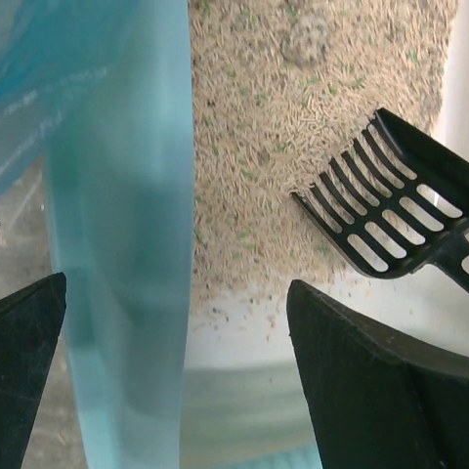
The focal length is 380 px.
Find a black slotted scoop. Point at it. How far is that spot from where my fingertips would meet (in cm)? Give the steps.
Where the fingertips would meet: at (173, 282), depth ≈ 14.9 cm
Black slotted scoop: at (369, 204), depth ≈ 27.4 cm
Ahead = object depth - fingertip depth = 27.4 - 14.9 = 12.5 cm
Right of the fingertips ≈ 13.6 cm
Down from the fingertips ≈ -4.1 cm
Distance = √(ahead² + right² + down²) = √(12.5² + 13.6² + (-4.1)²) = 18.9 cm
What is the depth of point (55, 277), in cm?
13.9
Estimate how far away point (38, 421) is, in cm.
28.5
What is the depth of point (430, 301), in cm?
35.8
